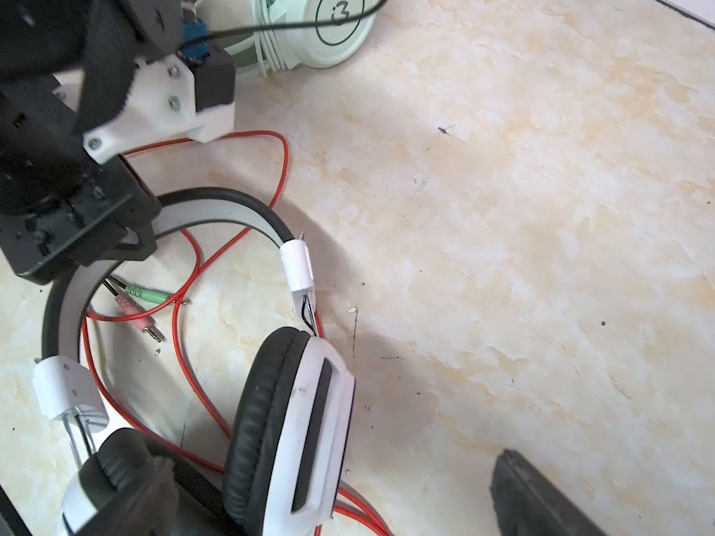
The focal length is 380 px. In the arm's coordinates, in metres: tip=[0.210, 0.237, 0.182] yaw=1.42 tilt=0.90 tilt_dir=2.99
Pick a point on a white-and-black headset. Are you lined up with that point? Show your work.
White-and-black headset: pixel (291, 424)
Going straight down, the gripper lands at: (331, 460)
Gap right in the image ~ -0.017 m
Gap up in the image ~ 0.015 m
Image right, in the arm's axes = (cos(yaw), sin(yaw)) = (cos(1.42), sin(1.42)) = (0.150, 0.989)
Image up, in the arm's axes = (-sin(yaw), cos(yaw)) = (-0.989, 0.150)
Move = gap right * image right + gap up * image up = -0.017 * (0.150, 0.989) + 0.015 * (-0.989, 0.150) = (-0.017, -0.015) m
New position = tip + move = (0.210, 0.237) + (-0.017, -0.015) = (0.193, 0.222) m
Distance to move = sqrt((-0.017)**2 + (-0.015)**2) = 0.023 m
Lined up (within 0.02 m)? 0.023 >= 0.02, so no
